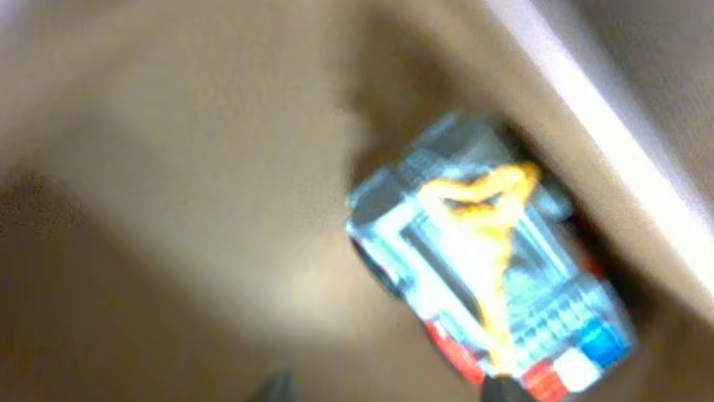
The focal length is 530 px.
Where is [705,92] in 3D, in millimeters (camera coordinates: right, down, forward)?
(141, -44, 205)

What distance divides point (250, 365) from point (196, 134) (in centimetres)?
9.2

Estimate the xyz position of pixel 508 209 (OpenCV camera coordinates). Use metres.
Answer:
(0.037, 0.002, 0.126)

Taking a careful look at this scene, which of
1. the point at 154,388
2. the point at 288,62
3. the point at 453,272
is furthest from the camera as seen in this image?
the point at 154,388

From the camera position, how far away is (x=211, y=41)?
18.3 centimetres

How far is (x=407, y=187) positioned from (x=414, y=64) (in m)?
0.076

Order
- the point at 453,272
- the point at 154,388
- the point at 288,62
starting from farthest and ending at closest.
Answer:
1. the point at 154,388
2. the point at 288,62
3. the point at 453,272

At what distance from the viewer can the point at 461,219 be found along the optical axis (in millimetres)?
126

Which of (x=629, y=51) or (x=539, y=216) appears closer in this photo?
(x=539, y=216)

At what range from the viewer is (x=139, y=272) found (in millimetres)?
199

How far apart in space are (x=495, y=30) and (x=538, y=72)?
0.91 inches

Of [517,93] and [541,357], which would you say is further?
[517,93]

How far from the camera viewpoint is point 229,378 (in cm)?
21.2

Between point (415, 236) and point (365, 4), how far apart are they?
0.311 ft

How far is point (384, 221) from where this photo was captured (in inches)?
5.18

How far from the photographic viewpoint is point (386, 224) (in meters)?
0.132

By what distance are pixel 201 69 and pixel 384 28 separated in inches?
2.55

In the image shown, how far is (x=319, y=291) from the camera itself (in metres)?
0.208

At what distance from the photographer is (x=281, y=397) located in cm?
8.3

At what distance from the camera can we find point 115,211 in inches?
7.61

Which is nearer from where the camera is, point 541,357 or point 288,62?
point 541,357

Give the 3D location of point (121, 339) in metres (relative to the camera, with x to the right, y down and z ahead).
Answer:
(-0.088, 0.052, 0.204)

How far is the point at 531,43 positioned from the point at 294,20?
0.087 m
